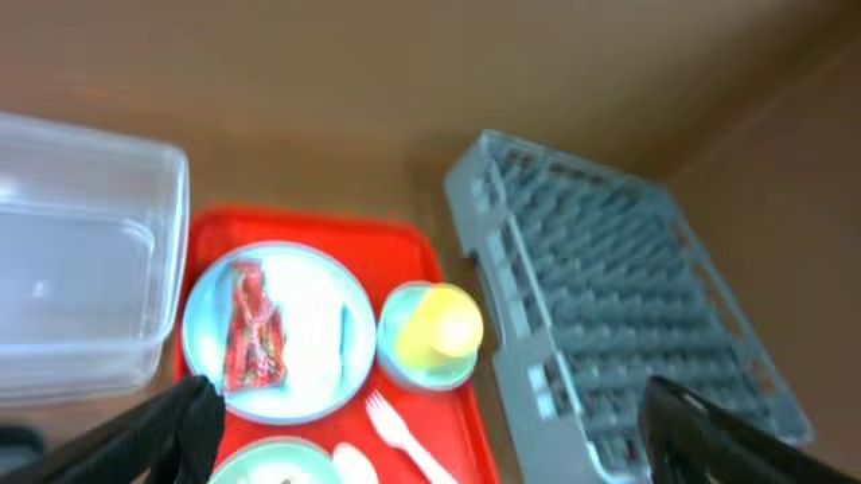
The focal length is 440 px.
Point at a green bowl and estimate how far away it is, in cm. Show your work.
Pixel: (276, 457)
Endpoints: (228, 460), (331, 460)
Span in pixels = 331 - 228 = 103 px
Real span ≈ 8.0 cm
Depth = focal length × real span / span in pixels = 440 × 8.0 / 103 = 34.2 cm
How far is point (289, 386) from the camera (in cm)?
41.7
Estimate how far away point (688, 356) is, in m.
0.69
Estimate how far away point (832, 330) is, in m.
0.73
